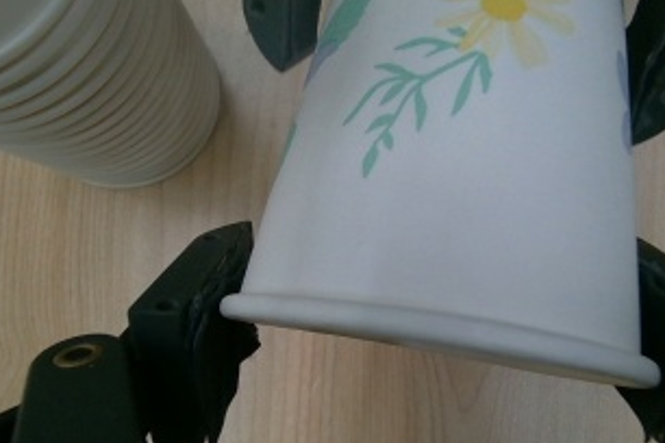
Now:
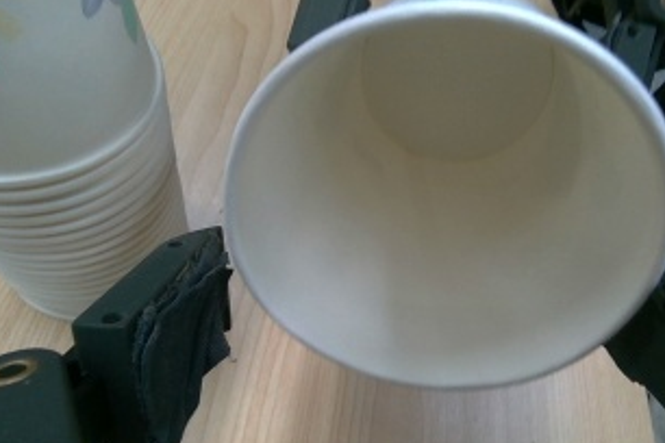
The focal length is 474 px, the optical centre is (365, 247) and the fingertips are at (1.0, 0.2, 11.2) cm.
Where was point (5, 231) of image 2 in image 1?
[13, 125]
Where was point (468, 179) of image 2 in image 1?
out of view
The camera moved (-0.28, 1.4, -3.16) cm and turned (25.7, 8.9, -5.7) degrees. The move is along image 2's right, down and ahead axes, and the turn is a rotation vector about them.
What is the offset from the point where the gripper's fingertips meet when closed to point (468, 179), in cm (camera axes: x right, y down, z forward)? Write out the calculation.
Same point in image 1: out of view, so can't triangulate
Estimated depth ≈ 11.6 cm
Right of the camera = (x − centre x) × depth ÷ focal length = (468 − 365) × 11.6 ÷ 474 = 2.5 cm
Down from the camera = (y − centre y) × depth ÷ focal length = (179 − 247) × 11.6 ÷ 474 = -1.7 cm
From the fingertips = (right, down, depth) − fingertips = (2.5, -1.7, 11.6) − (1.0, 0.2, 11.2) = (1.5, -1.9, 0.4) cm
Between the fingers? maybe
